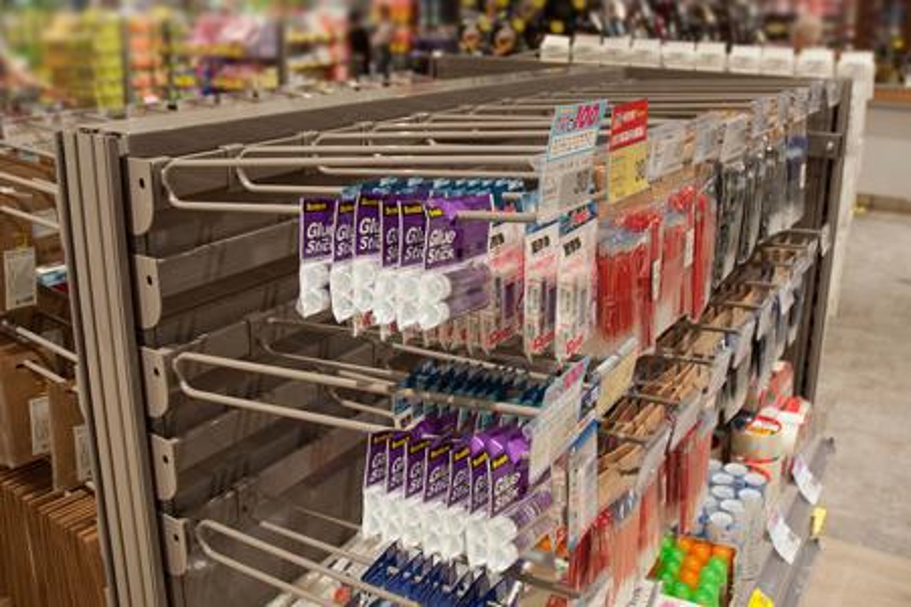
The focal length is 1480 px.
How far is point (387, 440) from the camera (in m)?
1.634
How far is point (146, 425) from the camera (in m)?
1.848
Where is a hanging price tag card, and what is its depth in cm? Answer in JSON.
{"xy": [557, 419], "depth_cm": 160.9}
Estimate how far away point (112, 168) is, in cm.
174.6
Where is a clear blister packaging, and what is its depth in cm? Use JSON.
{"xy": [575, 284], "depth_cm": 162.4}
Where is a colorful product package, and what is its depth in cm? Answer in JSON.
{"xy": [316, 253], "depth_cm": 161.7}
